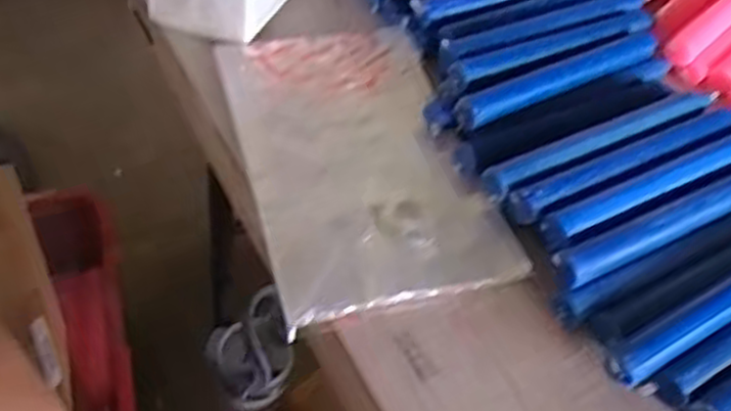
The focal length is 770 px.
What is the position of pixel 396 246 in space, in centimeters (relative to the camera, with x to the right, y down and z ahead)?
(1.9, 2.6, 48.5)

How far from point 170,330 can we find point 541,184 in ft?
2.694

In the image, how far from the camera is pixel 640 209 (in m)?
0.499

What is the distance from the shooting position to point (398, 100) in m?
0.577

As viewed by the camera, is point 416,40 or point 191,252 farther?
point 191,252

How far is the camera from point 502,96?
1.820 feet

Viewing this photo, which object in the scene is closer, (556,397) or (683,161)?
(556,397)

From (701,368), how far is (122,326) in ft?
2.867

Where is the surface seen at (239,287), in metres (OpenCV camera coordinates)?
(-0.154, 0.100, 0.945)

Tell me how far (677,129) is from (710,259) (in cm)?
10.0

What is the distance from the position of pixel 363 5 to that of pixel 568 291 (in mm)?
331

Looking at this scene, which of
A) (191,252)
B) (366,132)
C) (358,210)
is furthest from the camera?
(191,252)

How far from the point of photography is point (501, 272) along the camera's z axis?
1.590ft

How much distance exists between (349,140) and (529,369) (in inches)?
7.68

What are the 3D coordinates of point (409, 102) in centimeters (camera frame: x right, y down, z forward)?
(3.2, -7.7, 57.7)

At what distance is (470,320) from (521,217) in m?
0.075

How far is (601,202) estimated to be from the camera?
19.51 inches

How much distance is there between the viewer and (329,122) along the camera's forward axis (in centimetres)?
54.8

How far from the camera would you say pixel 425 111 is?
0.562 m

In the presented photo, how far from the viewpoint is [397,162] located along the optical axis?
0.533 m

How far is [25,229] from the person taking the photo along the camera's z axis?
0.851 metres

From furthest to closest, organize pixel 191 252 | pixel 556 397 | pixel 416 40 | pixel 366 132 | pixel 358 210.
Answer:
1. pixel 191 252
2. pixel 416 40
3. pixel 366 132
4. pixel 358 210
5. pixel 556 397

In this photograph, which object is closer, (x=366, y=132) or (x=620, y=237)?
(x=620, y=237)
